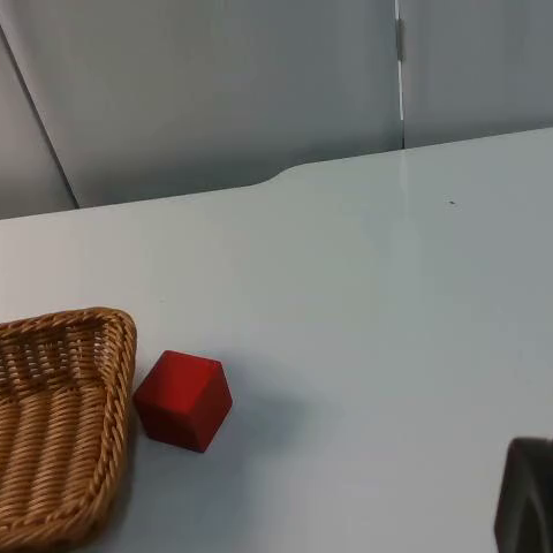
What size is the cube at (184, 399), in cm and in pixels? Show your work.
Real size ≈ 7.3 cm
Edge pixels: (138, 386), (228, 413)
Apparent size = √((228 − 138)² + (413 − 386)²) = 94 px
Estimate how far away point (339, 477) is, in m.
0.48
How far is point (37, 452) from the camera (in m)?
0.51
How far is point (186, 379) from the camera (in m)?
0.51
